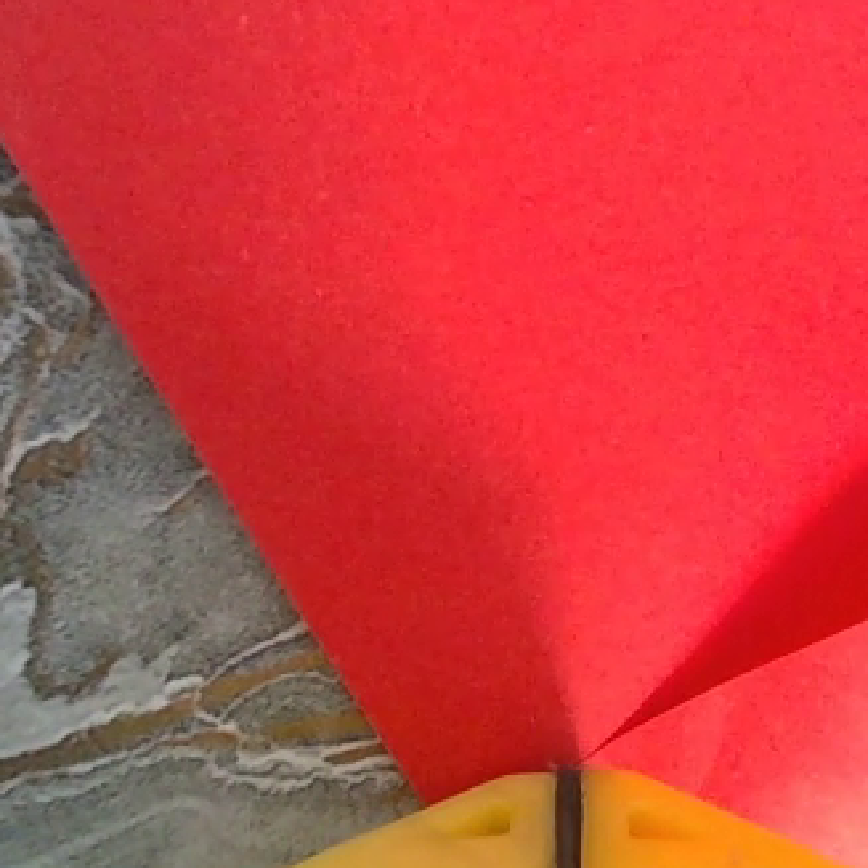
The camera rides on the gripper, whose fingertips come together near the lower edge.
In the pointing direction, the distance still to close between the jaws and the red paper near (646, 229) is 0.015m.
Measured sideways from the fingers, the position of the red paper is 0.006m right.
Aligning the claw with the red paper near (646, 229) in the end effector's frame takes 0.006m right and 0.051m up.
